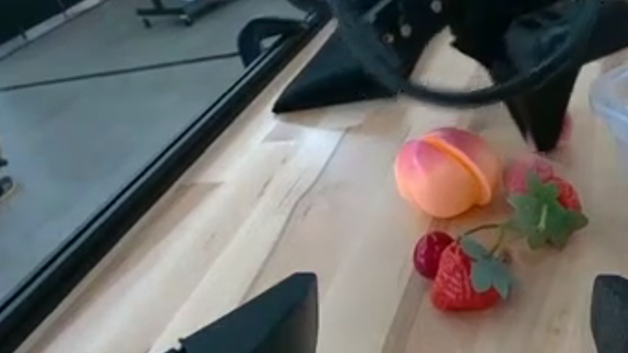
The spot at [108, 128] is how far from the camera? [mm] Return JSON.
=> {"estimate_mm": 3083}
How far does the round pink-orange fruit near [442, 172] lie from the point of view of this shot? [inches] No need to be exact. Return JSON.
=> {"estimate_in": 13}
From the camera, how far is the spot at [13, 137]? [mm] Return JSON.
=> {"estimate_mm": 3403}
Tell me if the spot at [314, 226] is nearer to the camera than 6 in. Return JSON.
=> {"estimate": false}
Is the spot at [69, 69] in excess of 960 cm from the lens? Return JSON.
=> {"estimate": false}
